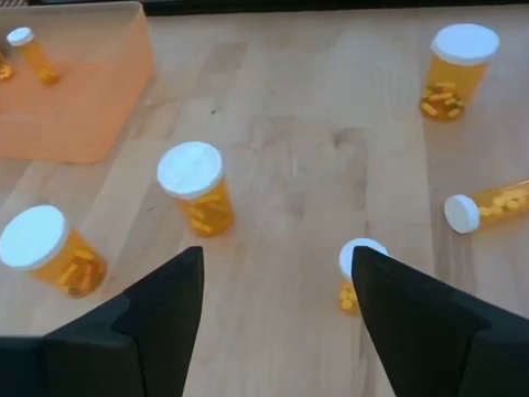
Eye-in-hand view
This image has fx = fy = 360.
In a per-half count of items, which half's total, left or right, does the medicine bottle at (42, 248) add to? left
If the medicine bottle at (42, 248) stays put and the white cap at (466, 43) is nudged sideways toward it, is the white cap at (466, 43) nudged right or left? left
